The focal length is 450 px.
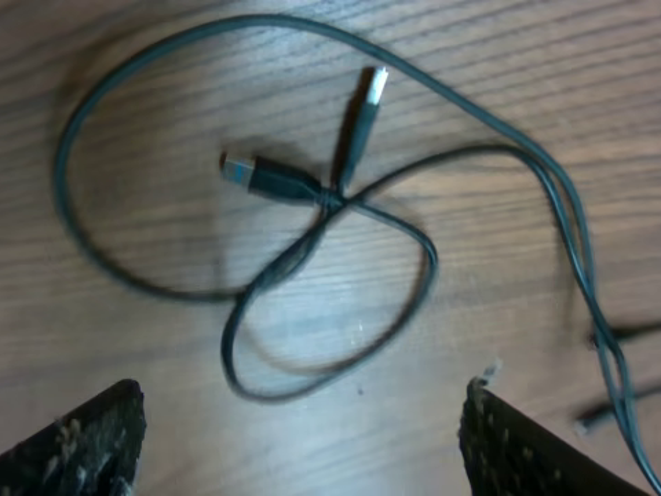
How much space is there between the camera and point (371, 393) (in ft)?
0.888

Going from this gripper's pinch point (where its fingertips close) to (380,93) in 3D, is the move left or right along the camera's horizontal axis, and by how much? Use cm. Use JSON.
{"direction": "right", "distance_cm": 2.6}

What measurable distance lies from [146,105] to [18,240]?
83mm

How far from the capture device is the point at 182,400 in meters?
0.244

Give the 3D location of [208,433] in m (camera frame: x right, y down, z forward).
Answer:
(-0.072, 0.109, 0.259)

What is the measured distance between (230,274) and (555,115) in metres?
0.168

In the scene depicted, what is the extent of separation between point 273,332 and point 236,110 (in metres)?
0.115

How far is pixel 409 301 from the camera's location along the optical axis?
0.243m

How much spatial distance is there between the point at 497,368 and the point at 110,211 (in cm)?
23.7

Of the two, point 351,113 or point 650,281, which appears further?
point 650,281

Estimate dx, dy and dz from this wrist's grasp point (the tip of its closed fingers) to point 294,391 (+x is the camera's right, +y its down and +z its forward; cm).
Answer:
(-1.6, 4.9, 16.3)

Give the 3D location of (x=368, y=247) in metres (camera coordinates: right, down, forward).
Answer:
(0.018, 0.000, 0.222)

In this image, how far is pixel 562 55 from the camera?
0.197 m

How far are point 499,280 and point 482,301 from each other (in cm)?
1.5

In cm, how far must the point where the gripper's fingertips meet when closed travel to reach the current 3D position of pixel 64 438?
4.6

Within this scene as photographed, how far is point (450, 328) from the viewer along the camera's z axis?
0.258 meters

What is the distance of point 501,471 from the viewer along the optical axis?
8.1cm

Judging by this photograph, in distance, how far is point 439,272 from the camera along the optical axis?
23.8cm

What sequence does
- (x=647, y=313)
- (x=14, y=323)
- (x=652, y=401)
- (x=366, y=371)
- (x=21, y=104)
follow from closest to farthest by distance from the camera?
(x=21, y=104)
(x=14, y=323)
(x=366, y=371)
(x=647, y=313)
(x=652, y=401)

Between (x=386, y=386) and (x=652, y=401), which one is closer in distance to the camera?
(x=386, y=386)

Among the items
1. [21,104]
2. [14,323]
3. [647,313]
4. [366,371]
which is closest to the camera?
[21,104]

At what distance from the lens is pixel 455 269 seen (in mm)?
239

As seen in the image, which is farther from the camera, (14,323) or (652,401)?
(652,401)

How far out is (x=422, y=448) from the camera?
30.5 centimetres

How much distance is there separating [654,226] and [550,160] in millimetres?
87

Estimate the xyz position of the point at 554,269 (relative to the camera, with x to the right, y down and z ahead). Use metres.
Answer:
(0.124, 0.012, 0.253)

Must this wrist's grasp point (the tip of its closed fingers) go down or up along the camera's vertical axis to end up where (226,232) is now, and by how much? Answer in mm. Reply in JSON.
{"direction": "up", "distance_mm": 41}
